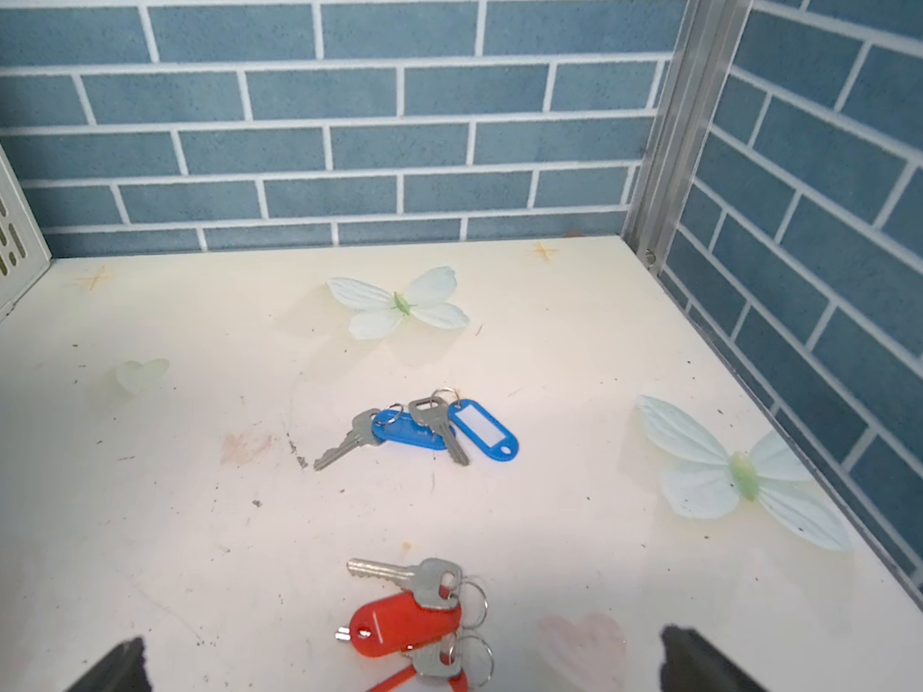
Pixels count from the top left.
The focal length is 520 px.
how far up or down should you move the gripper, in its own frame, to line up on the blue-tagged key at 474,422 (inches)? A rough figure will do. down 3
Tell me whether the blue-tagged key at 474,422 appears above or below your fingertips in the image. above
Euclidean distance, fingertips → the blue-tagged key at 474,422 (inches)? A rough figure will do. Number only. 9
